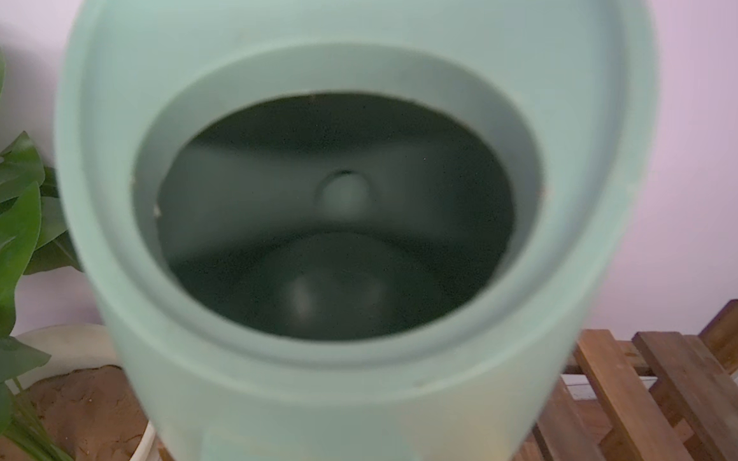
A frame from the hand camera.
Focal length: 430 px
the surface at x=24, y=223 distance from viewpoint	9.0 inches
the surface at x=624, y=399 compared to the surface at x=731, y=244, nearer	the surface at x=624, y=399
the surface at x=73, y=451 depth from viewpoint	11.8 inches
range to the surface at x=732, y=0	14.3 inches
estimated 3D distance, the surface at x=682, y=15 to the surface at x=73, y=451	21.4 inches
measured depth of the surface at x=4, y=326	7.9 inches
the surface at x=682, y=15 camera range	14.2 inches
